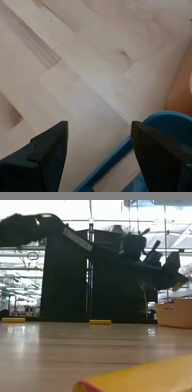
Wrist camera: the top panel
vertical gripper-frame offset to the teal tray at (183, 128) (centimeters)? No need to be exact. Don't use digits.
down by two centimetres

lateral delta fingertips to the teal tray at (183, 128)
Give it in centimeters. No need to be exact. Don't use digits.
right by eight centimetres

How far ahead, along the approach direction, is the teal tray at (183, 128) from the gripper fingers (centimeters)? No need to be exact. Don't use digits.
four centimetres

